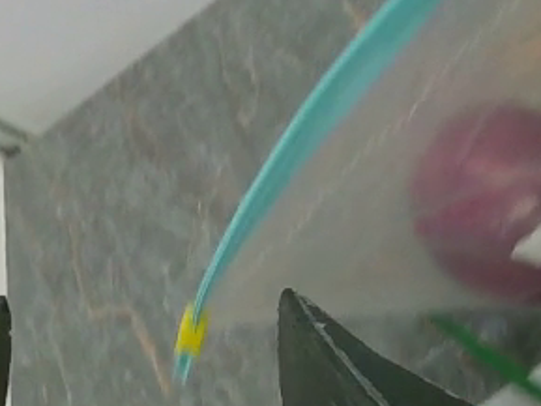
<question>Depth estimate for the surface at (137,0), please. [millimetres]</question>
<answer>The depth is 634 millimetres.</answer>
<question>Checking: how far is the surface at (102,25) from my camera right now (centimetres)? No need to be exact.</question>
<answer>About 65 centimetres from the camera.</answer>
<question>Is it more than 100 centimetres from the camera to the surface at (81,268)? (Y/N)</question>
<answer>N</answer>
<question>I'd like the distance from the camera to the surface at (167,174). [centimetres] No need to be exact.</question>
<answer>About 55 centimetres.</answer>
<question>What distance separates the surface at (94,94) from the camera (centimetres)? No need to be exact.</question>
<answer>64 centimetres, roughly.</answer>
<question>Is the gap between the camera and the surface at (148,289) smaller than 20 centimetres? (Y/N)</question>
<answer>N</answer>
